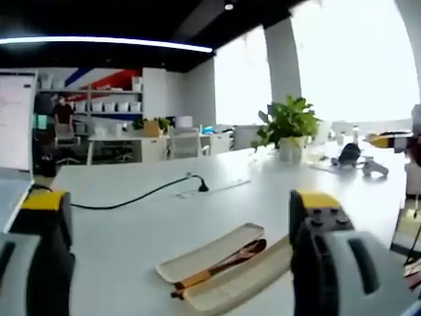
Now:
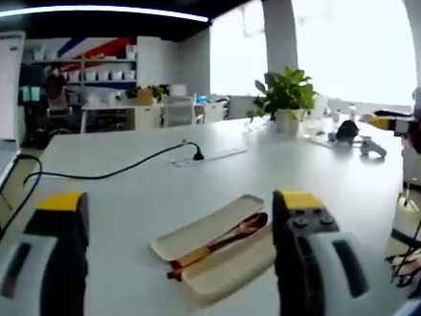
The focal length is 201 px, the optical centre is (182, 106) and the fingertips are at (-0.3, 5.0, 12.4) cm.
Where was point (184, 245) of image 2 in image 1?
[186, 269]
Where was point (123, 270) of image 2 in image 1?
[130, 290]
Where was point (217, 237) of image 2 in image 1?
[218, 262]
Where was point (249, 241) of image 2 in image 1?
[248, 265]
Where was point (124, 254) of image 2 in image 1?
[131, 276]
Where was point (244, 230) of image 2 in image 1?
[244, 255]
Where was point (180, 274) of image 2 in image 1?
[182, 294]
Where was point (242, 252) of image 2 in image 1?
[241, 274]
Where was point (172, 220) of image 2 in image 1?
[176, 247]
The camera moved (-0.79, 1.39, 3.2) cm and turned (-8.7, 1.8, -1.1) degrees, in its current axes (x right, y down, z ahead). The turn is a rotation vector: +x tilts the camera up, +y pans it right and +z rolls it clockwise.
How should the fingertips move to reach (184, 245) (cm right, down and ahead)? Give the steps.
In image 1: (186, 269)
Lens distortion: too large to triangulate
Depth ≈ 24.5 cm
Right of the camera ≈ 0.3 cm
Down from the camera ≈ 20.5 cm
Offset = (right, down, depth) - fingertips = (0.3, 20.5, 24.5) - (-0.3, 5.0, 12.4) = (0.6, 15.5, 12.1) cm
If I closed now, would that point be between the fingertips? no
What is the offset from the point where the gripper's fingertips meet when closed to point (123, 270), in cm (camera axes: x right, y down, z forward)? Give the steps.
In image 1: (130, 290)
Lens distortion: too large to triangulate
Depth ≈ 18.6 cm
Right of the camera ≈ -7.5 cm
Down from the camera ≈ 21.1 cm
Offset = (right, down, depth) - fingertips = (-7.5, 21.1, 18.6) - (-0.3, 5.0, 12.4) = (-7.2, 16.1, 6.2) cm
If I closed now, would that point be between the fingertips? no
